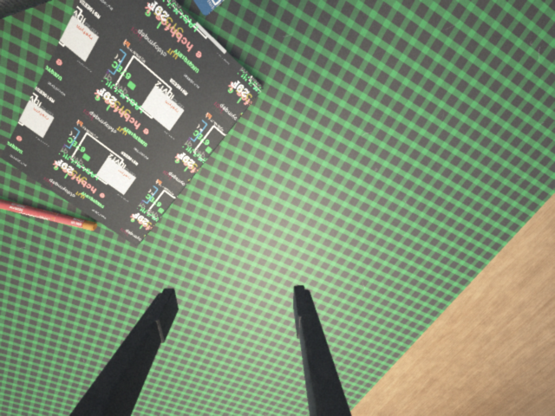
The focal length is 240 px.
Q: distance between the book at (128,111) and the pen at (47,215)?
a: 14 centimetres
b: 7 centimetres
c: 30 centimetres
a

Please compute the straight-line distance between the point at (235,211) and the point at (55,157).
a: 17 centimetres
b: 27 centimetres
a

depth from camera for the pen at (47,215)
a: 25 centimetres
b: 5 centimetres
c: 14 centimetres
d: 8 centimetres
a

How far is the point at (89,211) from where the picture was taken?
a: 24 centimetres
b: 73 centimetres
c: 128 centimetres
d: 42 centimetres
a

I'd like the distance from the camera to the point at (139,41).
a: 12 centimetres
b: 7 centimetres
c: 19 centimetres
c

What's the depth of the book at (128,111) in this frame?
a: 40 centimetres
b: 21 centimetres
b

For this image, determine the depth of the point at (235,211).
a: 57 centimetres
b: 26 centimetres
c: 12 centimetres
d: 125 centimetres
b

